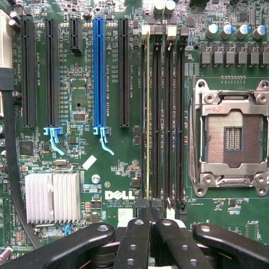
How far does the camera sit from the empty silver processor socket at pixel column 233, row 138?
A) 196 mm
B) 374 mm
Answer: A
Estimate the camera's range to the spot at column 146, row 186.
A) 269 mm
B) 376 mm
C) 137 mm
D) 192 mm
Answer: D
Tell me if the spot at column 37, row 201 is nearer to the camera than 390 mm.
A) Yes
B) No
Answer: A
How far from the camera would you say the spot at column 132, row 205 is?
A) 46 mm
B) 200 mm
C) 96 mm
Answer: B
